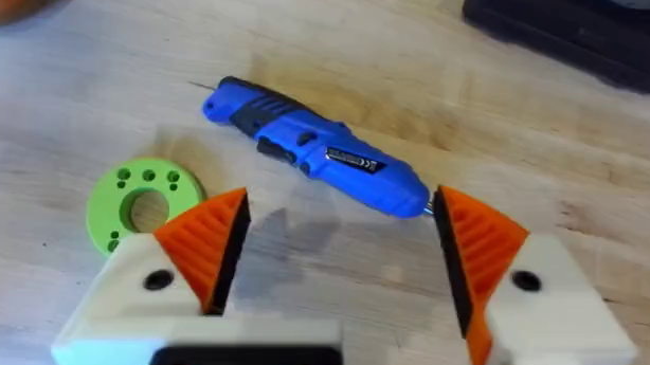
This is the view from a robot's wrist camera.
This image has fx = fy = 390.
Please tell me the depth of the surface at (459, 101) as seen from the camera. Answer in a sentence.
That's 38.1 cm.

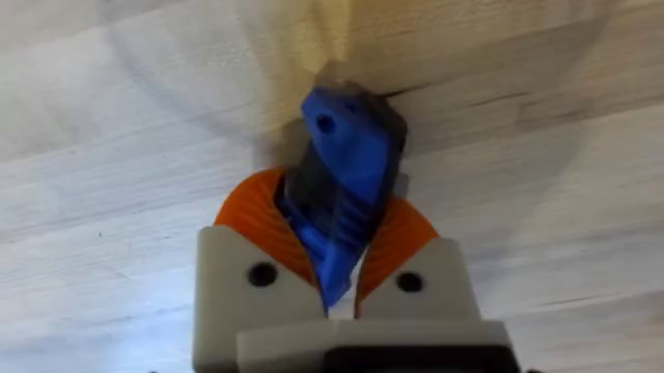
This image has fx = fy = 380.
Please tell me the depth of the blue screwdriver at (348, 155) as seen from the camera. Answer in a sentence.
That's 16.5 cm.

